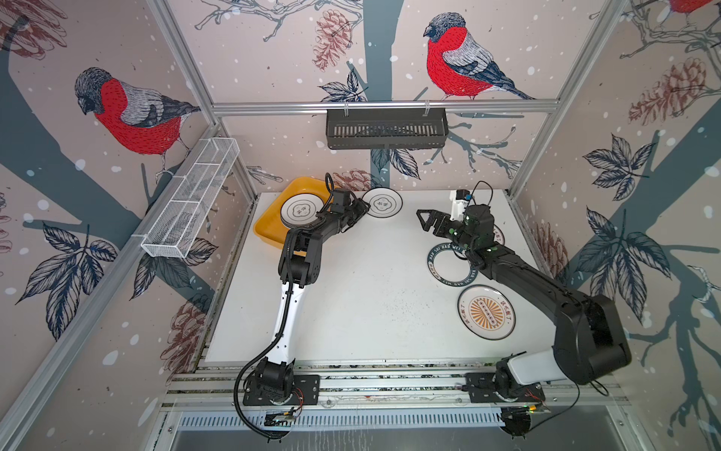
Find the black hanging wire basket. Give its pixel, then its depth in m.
(363, 129), 1.071 m
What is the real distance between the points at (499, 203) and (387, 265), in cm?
59.7
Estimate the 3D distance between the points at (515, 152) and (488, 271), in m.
0.691
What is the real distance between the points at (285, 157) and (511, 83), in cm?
86.8
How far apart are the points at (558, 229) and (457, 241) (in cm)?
51.6
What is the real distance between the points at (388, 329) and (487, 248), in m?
0.417
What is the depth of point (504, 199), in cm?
121.1
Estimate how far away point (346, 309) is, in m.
0.893
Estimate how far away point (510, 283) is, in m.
0.579
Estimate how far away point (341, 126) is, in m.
0.959
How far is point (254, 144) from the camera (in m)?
1.082
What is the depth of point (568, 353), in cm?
44.8
